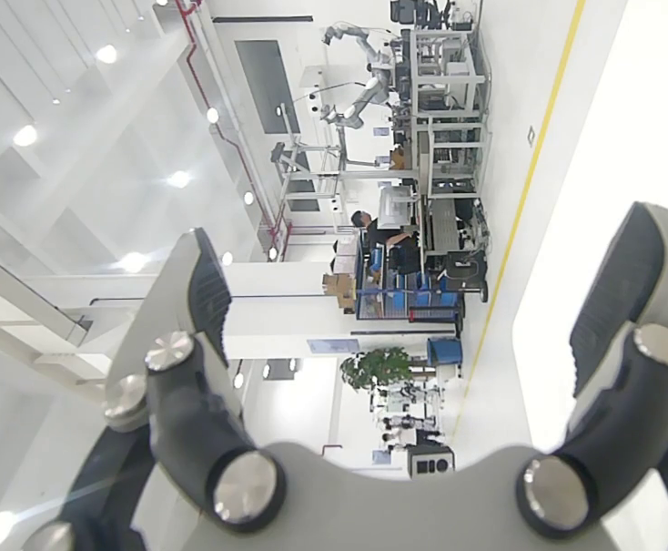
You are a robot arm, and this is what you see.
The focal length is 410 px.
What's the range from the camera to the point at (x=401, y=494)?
0.2 feet.

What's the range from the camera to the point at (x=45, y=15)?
10.7 feet.

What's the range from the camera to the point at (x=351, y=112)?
12.7 feet.

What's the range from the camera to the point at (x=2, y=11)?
10.0 feet.

